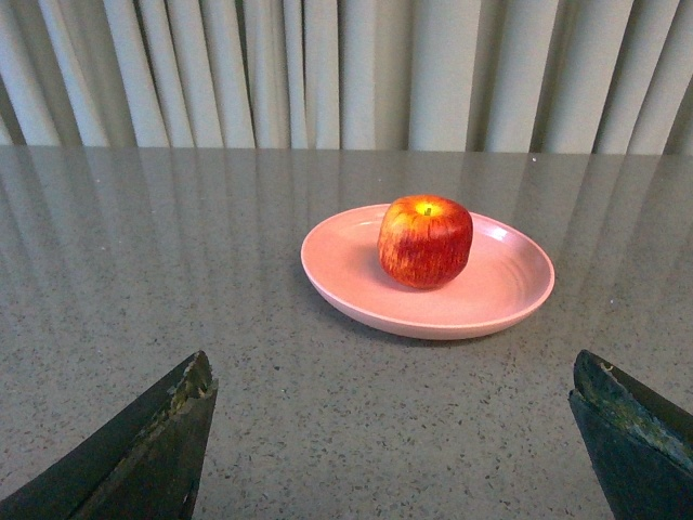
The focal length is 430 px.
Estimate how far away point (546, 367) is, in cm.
27.2
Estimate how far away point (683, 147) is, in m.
0.734
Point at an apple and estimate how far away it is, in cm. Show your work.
Location: (427, 230)
Edge pixels: (415, 287), (434, 195)
Size in the image = √((434 - 415)² + (287 - 195)²) = 94 px
Actual size ≈ 7.2 cm
Distance = focal length · actual size / size in the image = 430 · 7.2 / 94 = 32.9 cm
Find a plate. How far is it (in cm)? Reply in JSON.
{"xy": [504, 284], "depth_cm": 34.2}
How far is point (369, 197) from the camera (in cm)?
53.1
